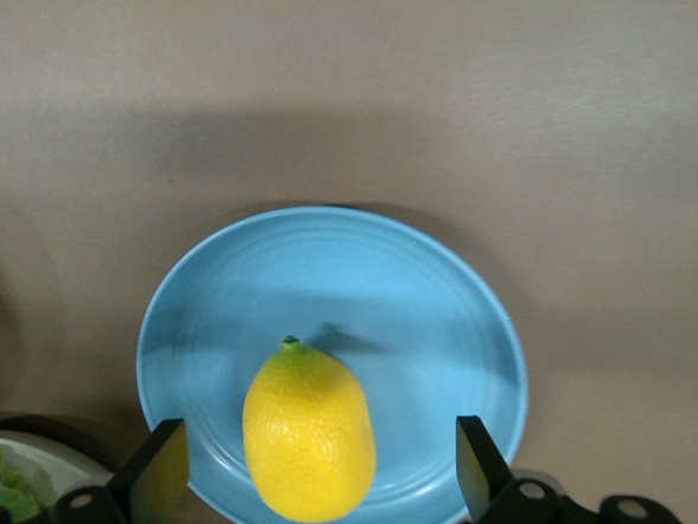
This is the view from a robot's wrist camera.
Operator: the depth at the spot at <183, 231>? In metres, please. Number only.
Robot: 0.242
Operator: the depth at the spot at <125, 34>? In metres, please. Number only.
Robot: 0.218
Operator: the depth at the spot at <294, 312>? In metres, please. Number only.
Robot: 0.241
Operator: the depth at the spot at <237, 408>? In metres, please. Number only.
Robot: 0.259
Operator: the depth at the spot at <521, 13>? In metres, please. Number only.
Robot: 0.197
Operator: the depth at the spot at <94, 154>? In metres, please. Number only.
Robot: 0.236
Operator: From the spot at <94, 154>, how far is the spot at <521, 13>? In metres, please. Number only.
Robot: 0.218
